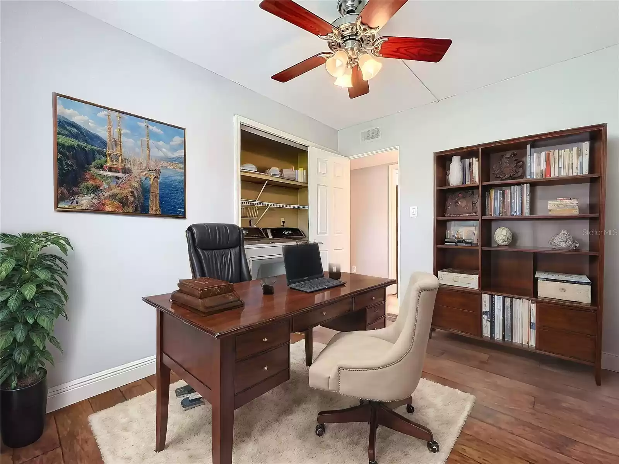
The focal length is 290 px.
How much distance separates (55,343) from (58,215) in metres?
0.82

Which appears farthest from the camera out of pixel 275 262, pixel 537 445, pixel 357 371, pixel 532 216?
pixel 275 262

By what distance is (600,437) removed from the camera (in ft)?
5.24

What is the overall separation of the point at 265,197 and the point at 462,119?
246 cm

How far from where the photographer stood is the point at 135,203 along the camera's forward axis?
7.38 ft

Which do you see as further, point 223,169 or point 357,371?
point 223,169

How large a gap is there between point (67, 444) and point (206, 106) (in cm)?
263

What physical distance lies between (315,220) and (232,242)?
149 cm

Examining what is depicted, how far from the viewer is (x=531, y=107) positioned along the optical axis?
2.72 metres

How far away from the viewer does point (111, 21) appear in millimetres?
2068

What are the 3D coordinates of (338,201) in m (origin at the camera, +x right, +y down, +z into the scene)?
(0.41, -0.43, 4.05)

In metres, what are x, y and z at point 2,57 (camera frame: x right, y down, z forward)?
(-1.80, -1.02, 1.68)

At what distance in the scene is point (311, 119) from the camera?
3.83 m

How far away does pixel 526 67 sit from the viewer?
2.63 metres

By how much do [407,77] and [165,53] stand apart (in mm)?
2195

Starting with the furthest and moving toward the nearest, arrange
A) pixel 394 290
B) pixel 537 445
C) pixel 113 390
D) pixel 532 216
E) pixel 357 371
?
pixel 394 290
pixel 532 216
pixel 113 390
pixel 537 445
pixel 357 371

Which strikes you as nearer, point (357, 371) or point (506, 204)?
point (357, 371)

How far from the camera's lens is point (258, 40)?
2.23 meters

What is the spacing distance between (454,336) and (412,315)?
2.23 meters

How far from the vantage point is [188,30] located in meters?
2.13

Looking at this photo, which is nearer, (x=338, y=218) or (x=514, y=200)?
(x=514, y=200)

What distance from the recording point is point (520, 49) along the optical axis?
7.72ft

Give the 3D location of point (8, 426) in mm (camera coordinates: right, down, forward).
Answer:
(-1587, 1024, 1508)
